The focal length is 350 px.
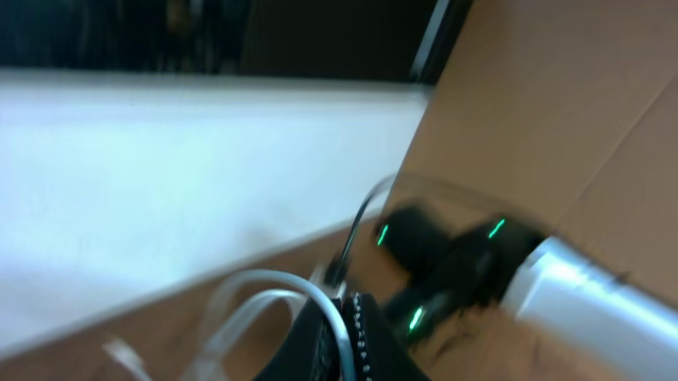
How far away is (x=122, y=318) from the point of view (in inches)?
22.09

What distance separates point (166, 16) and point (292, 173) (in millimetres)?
352

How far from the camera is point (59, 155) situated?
39.1 centimetres

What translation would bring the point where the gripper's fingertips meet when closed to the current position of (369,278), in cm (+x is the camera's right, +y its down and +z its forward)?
(6.7, 17.5, 72.3)

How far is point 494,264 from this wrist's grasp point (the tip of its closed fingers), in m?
0.24

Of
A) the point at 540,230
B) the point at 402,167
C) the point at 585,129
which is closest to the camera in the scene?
the point at 540,230

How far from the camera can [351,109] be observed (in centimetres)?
71.8

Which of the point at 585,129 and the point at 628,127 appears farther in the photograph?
the point at 585,129

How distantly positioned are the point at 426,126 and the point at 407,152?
9.8 centimetres

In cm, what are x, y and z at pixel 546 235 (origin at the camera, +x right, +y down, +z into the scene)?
(18.6, 4.0, 31.0)

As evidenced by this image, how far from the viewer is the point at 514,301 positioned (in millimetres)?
289

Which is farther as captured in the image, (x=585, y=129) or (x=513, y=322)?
(x=513, y=322)

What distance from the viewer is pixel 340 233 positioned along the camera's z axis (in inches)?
36.58

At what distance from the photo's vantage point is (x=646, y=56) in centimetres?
60.3

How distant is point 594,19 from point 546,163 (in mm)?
286

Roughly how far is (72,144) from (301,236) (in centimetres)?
53.8

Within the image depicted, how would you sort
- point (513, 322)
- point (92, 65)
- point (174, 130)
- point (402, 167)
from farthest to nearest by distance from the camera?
point (402, 167) > point (513, 322) > point (174, 130) > point (92, 65)

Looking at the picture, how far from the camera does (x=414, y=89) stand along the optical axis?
874 mm

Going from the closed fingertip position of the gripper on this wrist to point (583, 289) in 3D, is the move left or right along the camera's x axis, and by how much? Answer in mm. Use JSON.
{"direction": "right", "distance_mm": 183}

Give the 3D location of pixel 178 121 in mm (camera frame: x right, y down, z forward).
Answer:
(-224, -96, 470)

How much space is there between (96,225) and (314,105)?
39.1cm

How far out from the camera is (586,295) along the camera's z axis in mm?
255

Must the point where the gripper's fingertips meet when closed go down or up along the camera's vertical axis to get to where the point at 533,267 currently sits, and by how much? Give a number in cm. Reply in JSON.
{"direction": "down", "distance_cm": 2.8}

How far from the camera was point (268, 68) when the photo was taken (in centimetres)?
56.5

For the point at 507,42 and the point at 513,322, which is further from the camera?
the point at 513,322

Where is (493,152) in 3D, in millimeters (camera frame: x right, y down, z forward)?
(364, -92, 824)

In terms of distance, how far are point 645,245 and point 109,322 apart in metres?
0.98
